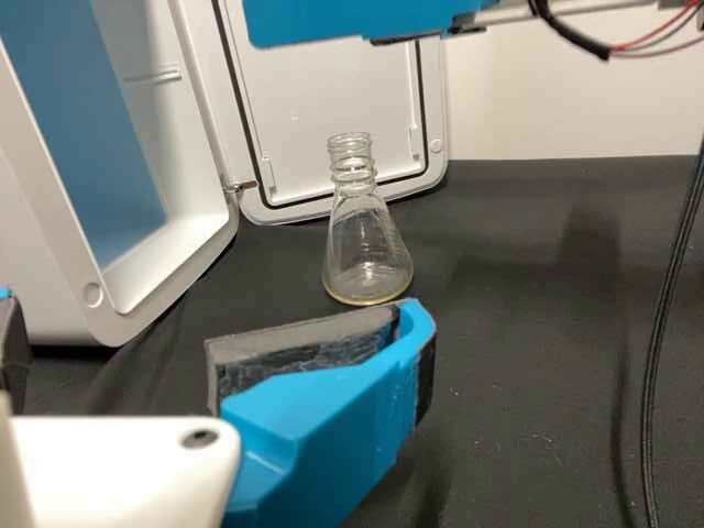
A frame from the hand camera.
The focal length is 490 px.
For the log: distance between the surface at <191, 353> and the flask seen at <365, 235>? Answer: 164 millimetres or so.
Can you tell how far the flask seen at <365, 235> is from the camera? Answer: Somewhere near 396 millimetres.
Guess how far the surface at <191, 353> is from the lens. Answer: Estimated at 382 millimetres.
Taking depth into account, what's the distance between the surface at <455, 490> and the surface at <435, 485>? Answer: ~10 millimetres
